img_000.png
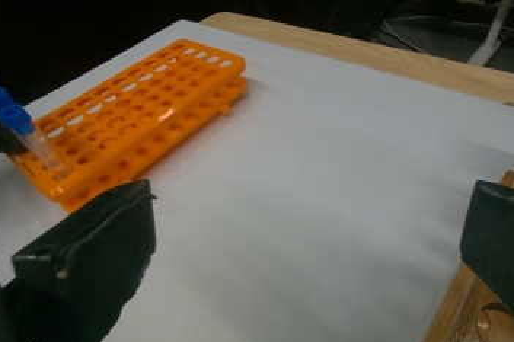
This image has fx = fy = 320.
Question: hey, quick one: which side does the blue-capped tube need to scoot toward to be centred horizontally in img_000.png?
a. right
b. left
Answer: a. right

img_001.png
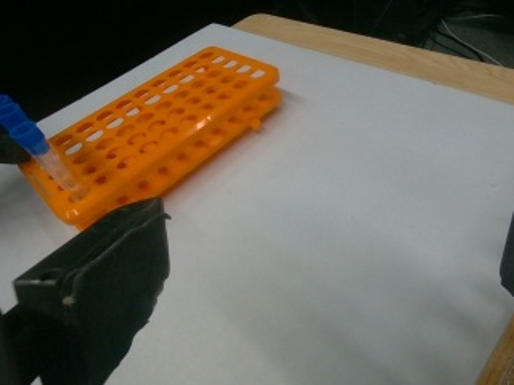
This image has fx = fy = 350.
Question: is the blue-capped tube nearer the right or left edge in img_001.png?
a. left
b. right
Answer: a. left

